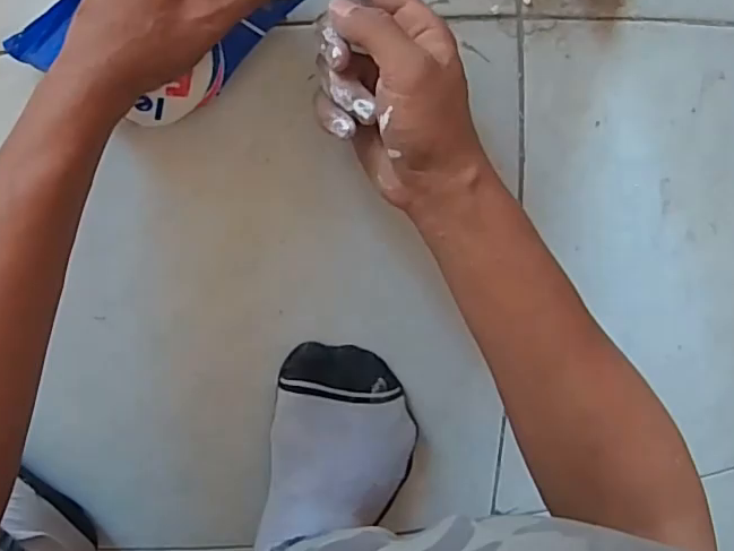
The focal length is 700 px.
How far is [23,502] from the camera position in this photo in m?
0.427

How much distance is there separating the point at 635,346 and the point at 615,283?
0.211 ft

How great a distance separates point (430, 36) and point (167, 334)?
261 millimetres

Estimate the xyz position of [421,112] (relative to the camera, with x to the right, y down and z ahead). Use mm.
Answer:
(28, -79, 335)

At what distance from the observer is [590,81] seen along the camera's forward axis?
0.446 m

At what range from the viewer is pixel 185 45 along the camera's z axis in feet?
1.050

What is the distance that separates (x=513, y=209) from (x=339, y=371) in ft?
0.571

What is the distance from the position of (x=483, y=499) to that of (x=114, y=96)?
1.406ft

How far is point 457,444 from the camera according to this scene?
0.531m

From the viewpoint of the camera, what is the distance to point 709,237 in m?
0.505

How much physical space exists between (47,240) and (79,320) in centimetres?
16.2

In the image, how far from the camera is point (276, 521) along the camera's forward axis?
47.9cm

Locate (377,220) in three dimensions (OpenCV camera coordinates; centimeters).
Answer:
(0.7, -3.5, 45.0)

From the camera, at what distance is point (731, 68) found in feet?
1.494

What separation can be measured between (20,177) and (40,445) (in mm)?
276

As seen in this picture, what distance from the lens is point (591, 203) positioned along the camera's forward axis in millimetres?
476

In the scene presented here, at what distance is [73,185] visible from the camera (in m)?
0.314

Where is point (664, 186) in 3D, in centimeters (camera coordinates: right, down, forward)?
(22.2, -6.0, 48.2)
